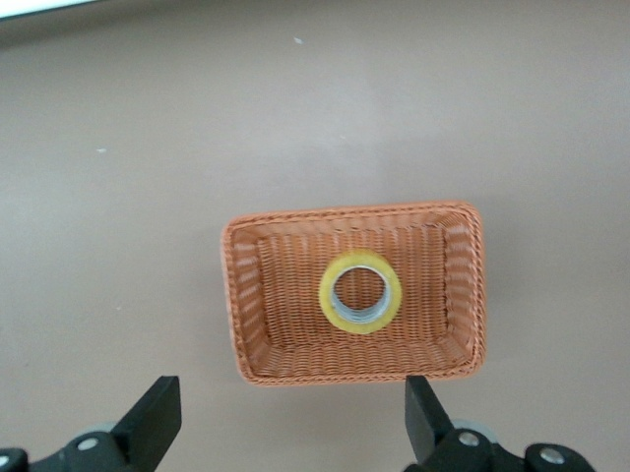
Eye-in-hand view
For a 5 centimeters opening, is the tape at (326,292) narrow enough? No
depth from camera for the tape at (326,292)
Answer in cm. The camera is 54.5 centimeters from the tape at (326,292).
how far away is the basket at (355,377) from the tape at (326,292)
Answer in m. Just about 0.122 meters.
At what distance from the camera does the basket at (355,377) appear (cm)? I'd say 51.8 centimeters.
